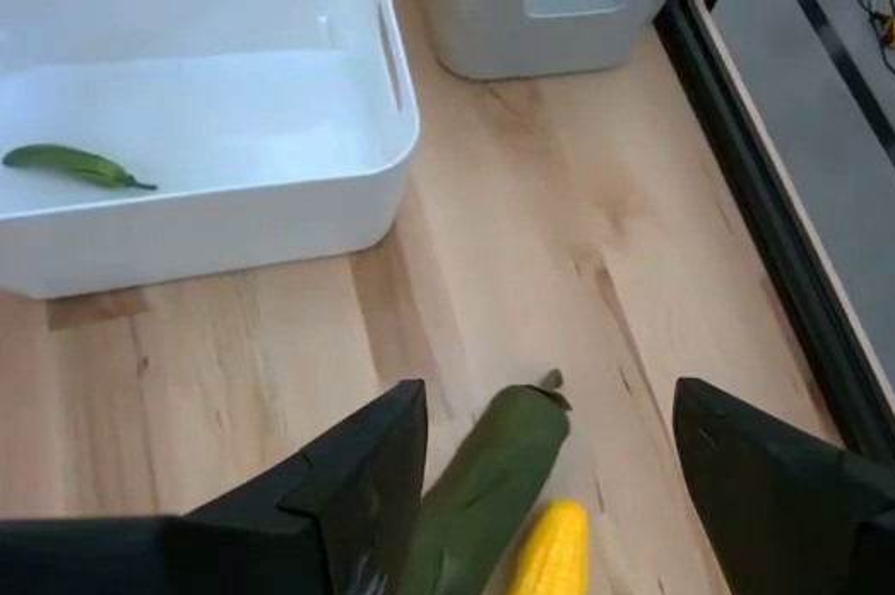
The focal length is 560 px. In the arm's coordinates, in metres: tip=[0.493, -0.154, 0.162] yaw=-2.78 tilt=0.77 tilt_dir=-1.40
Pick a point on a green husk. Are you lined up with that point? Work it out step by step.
Green husk: at (493, 488)
Going straight down, the gripper lands at: (468, 477)
Gap right in the picture: about 0.010 m
Gap up in the picture: about -0.004 m
Picture right, in the arm's axes = (cos(yaw), sin(yaw)) = (cos(-2.78), sin(-2.78)) = (-0.935, -0.354)
Picture up, in the arm's axes = (-sin(yaw), cos(yaw)) = (0.354, -0.935)
Move = gap right * picture right + gap up * picture up = 0.010 * (-0.935, -0.354) + (-0.004) * (0.354, -0.935) = (-0.011, 0.000) m
Target = tip + move = (0.493, -0.154) + (-0.011, 0.000) = (0.482, -0.154) m
Distance to move = sqrt((-0.011)^2 + 0.000^2) = 0.011 m
Lined up (within 0.02 m)? 0.011 < 0.02, so yes
